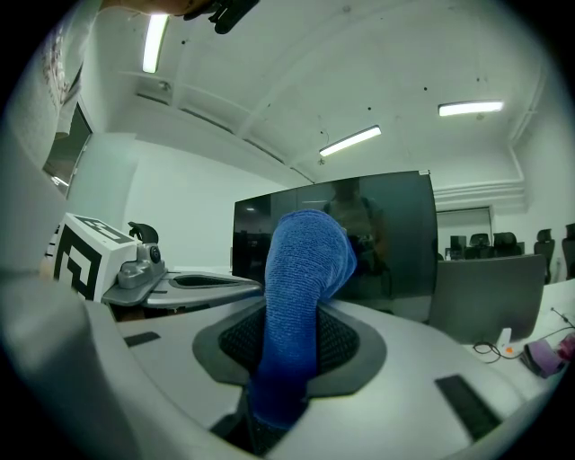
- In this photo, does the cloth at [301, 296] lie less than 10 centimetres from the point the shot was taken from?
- Yes
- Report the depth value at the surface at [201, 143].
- 207.4 centimetres
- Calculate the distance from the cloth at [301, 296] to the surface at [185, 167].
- 279.7 centimetres
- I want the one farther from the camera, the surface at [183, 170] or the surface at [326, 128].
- The surface at [326, 128]
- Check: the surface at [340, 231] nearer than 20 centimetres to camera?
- Yes
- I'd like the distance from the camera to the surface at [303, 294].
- 8.5 centimetres
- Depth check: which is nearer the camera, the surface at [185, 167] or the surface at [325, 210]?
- The surface at [325, 210]
